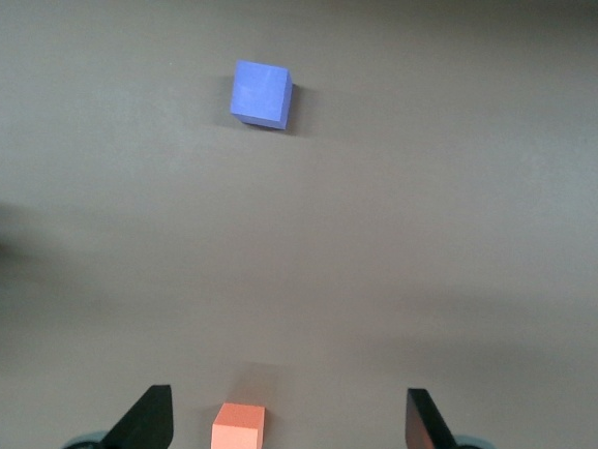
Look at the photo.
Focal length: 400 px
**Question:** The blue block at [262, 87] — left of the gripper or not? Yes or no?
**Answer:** Yes.

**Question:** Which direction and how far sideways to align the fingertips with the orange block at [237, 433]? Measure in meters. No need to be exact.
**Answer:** Left 0.09 meters.

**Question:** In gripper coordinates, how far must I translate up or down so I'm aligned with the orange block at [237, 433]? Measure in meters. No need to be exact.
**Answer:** Down 0.22 meters.

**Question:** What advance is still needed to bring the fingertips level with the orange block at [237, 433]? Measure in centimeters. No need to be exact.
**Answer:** 34 centimeters.

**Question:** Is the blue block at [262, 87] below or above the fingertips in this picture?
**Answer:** Above.

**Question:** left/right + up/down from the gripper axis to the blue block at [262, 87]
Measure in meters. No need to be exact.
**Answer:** Left 0.05 meters, then up 0.21 meters.

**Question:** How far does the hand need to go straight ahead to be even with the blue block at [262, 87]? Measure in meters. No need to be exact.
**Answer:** 0.32 meters.

